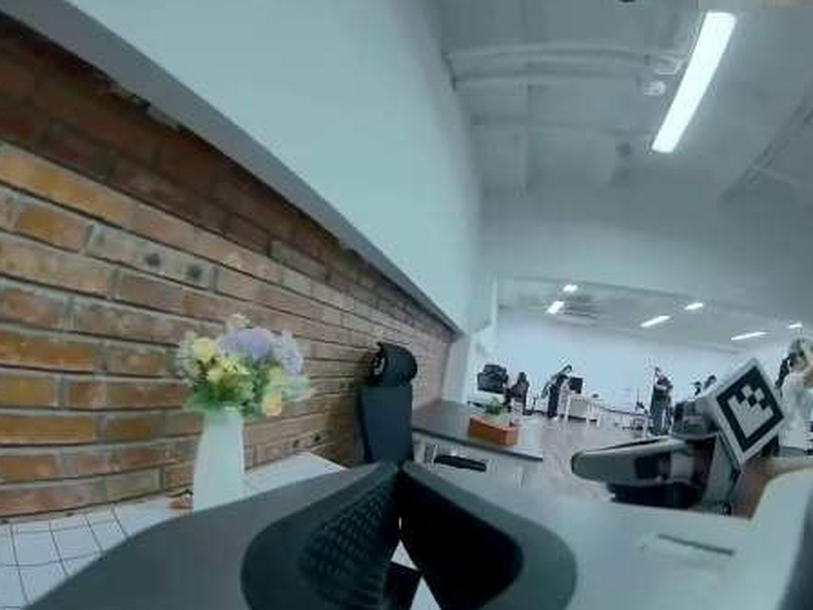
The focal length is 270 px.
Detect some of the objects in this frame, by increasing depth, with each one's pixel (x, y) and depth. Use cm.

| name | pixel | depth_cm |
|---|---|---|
| flower bouquet | [247, 371] | 38.4 |
| white vase | [220, 456] | 39.5 |
| black office chair | [385, 420] | 104.4 |
| brown planter box | [494, 431] | 134.8 |
| gray desk | [440, 423] | 153.7 |

